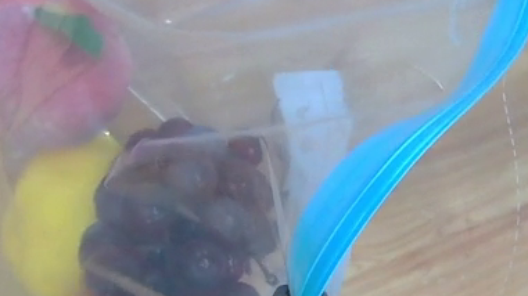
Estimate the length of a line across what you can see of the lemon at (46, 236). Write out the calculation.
Physical span ≈ 7.9 cm
Edges: (30, 294), (72, 148)
Apparent span = sqrt((72 - 30)^2 + (294 - 148)^2) = 152 px
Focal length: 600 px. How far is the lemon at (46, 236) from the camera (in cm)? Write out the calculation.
Depth = focal length * physical span / apparent span = 600 * 7.9 / 152 = 31.2 cm
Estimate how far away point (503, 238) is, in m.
0.416
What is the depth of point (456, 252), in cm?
40.4
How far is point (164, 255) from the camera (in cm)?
29.5
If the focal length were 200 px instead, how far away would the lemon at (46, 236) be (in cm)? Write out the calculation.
Depth = focal length * physical span / apparent span = 200 * 7.9 / 152 = 10.4 cm
